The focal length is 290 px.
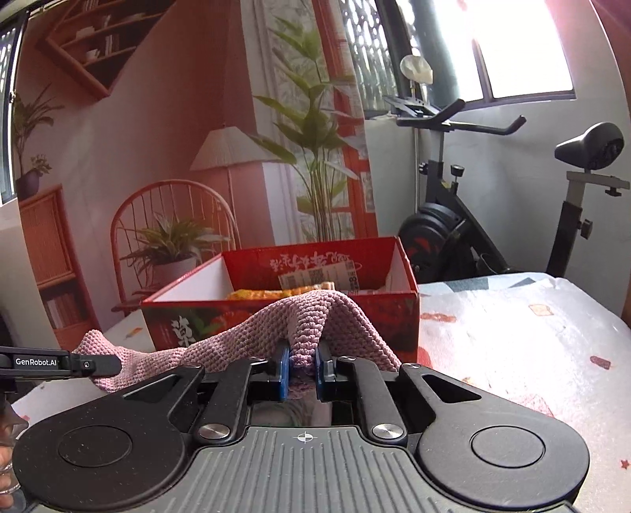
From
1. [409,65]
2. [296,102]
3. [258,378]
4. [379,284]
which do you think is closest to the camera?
[258,378]

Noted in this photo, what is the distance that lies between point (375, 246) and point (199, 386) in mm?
403

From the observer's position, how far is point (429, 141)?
4.308 ft

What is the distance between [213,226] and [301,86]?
55.2 cm

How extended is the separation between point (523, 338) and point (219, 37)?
1112 mm

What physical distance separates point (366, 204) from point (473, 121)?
0.678 m

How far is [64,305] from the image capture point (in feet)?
2.424

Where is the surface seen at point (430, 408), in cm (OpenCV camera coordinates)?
(3.2, 3.3, 6.3)

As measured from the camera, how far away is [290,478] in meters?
0.044

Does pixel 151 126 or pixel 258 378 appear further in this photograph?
pixel 151 126

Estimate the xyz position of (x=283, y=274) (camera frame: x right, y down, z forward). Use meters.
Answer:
(-0.032, -0.001, 0.500)

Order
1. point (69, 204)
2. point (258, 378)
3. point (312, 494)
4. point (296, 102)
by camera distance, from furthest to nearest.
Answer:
point (296, 102) → point (69, 204) → point (258, 378) → point (312, 494)

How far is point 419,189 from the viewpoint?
140.5 centimetres

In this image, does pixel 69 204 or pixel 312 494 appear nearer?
pixel 312 494

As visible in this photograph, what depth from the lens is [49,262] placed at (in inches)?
27.21

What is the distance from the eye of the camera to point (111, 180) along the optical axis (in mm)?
721

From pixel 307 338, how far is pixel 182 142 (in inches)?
33.66

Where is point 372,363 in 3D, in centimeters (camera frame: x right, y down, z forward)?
(2.3, 2.9, 9.3)

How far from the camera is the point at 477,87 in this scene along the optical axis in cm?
102.9

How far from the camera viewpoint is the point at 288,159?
89.4 centimetres

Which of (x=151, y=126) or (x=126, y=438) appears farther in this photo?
(x=151, y=126)

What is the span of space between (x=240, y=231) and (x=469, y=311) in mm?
700

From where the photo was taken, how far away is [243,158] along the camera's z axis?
84.7cm
